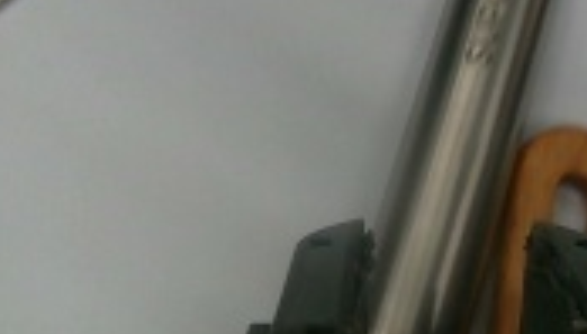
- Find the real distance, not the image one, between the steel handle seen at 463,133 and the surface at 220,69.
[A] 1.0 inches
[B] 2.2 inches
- [B]
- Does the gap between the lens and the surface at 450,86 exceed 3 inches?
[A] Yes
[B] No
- [A]
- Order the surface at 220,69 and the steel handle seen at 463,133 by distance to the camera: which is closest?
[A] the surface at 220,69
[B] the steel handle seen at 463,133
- [B]
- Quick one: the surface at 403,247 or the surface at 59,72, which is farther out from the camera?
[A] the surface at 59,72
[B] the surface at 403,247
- [A]
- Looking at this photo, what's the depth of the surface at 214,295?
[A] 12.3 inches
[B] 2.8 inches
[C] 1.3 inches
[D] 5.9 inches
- [D]
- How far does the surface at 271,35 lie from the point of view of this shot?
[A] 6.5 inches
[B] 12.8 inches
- [A]
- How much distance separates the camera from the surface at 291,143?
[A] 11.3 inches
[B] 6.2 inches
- [B]
